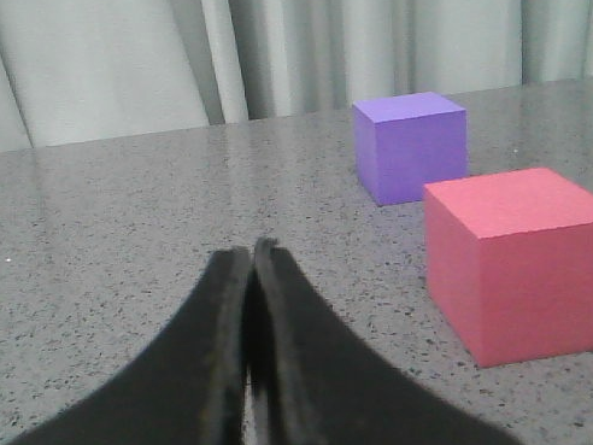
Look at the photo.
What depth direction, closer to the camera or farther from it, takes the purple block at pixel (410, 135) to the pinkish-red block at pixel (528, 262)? closer
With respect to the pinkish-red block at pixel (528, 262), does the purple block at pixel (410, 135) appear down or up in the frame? up
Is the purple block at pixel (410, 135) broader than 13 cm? No.
